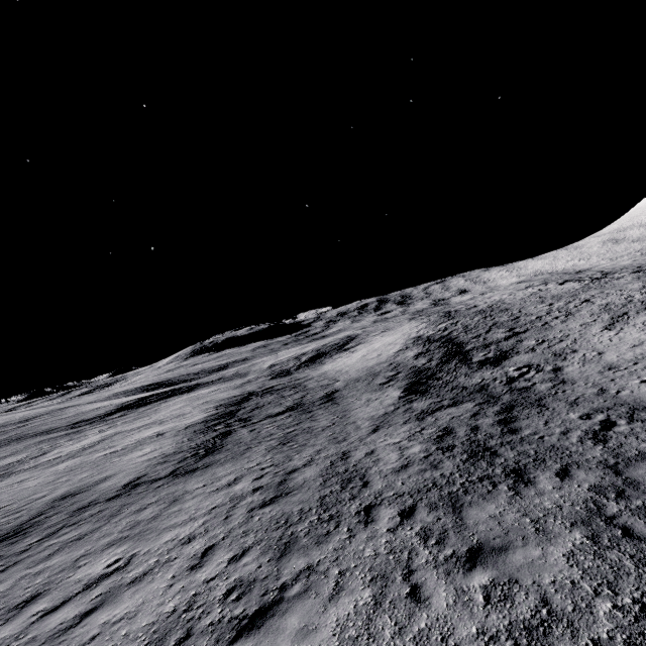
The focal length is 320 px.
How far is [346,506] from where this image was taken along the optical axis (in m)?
8.71

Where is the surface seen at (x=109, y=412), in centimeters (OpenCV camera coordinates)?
(-2458, 1028, 3719)

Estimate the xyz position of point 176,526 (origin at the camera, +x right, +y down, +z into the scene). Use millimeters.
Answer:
(-4330, 5997, 9523)

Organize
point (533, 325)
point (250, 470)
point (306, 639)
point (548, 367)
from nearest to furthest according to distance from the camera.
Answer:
point (306, 639)
point (250, 470)
point (548, 367)
point (533, 325)

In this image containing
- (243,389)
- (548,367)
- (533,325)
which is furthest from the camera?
(243,389)

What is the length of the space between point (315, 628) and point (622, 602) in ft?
15.2

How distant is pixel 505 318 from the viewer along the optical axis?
3272 centimetres

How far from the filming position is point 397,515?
7840 millimetres

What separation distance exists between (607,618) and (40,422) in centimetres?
5181

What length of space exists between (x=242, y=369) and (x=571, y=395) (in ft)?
142

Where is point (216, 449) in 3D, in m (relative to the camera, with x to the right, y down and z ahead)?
(-5.23, 6.23, 15.88)

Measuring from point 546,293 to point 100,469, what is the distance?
4917 cm

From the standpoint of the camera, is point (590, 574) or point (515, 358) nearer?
point (590, 574)

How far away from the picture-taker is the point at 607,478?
7664 mm

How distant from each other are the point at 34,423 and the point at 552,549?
170ft

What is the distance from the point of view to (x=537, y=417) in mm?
12180

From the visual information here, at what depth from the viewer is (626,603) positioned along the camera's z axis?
469 cm

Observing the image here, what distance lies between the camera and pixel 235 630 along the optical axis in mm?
5582

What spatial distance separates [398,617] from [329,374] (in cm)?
2475

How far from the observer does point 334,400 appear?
21109 millimetres

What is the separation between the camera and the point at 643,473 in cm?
759

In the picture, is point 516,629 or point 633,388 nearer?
point 516,629

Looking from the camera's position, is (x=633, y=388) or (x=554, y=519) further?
(x=633, y=388)
